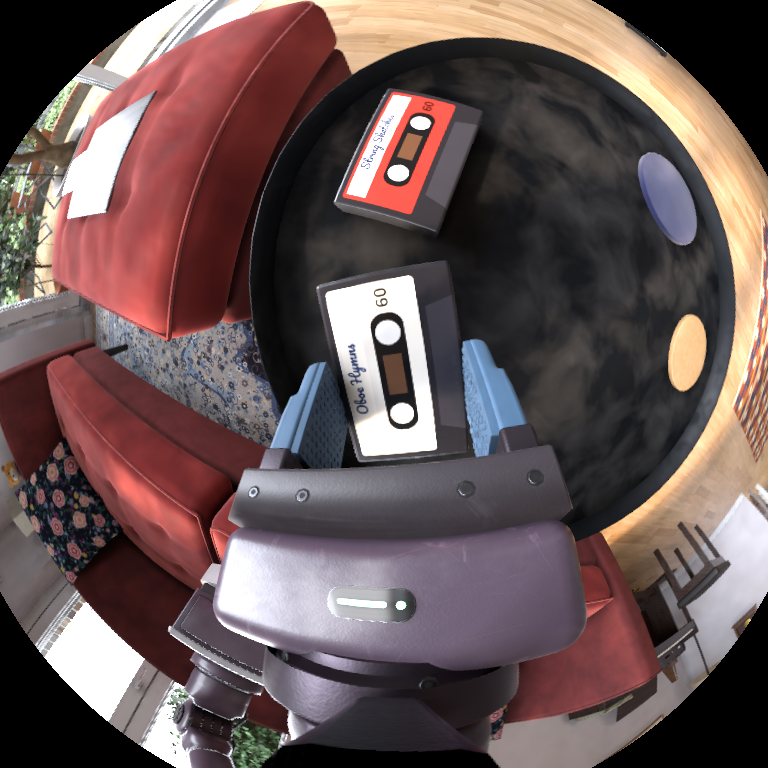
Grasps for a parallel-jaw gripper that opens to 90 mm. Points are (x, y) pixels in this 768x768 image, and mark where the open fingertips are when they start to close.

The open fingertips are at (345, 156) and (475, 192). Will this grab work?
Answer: Yes

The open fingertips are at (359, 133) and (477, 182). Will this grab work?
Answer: Yes

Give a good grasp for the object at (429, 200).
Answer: [[351, 147], [477, 181]]

